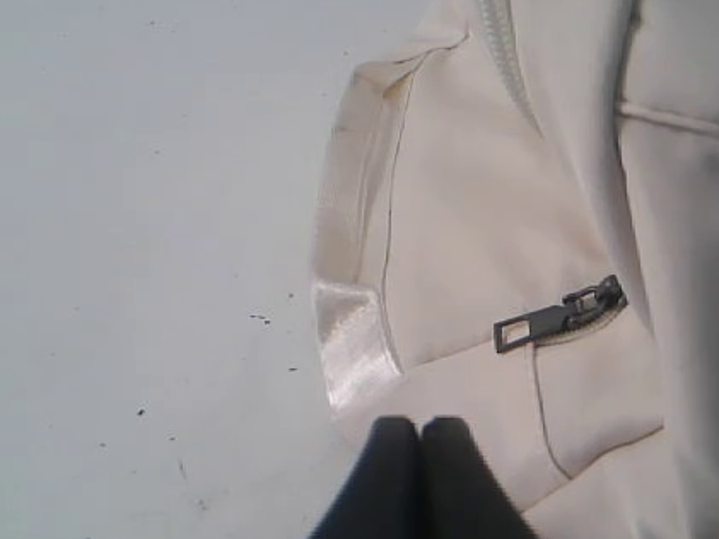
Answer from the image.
Point (349,101): more than 20 cm from the lens or not?
Yes.

Does this frame include the pale webbing strap?
Yes.

Which one is more in the foreground, point (598,265) or point (94,7)?
point (598,265)

